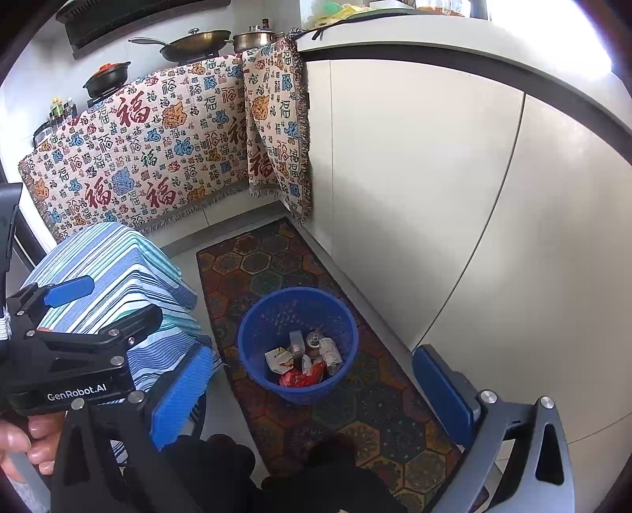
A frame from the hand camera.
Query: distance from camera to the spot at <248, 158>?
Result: 31.7 in.
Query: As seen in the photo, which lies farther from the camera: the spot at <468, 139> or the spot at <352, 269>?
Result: The farther one is the spot at <352, 269>.
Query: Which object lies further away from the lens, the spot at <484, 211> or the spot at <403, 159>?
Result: Probably the spot at <403, 159>.
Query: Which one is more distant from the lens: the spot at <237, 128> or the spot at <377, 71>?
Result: It's the spot at <237, 128>.
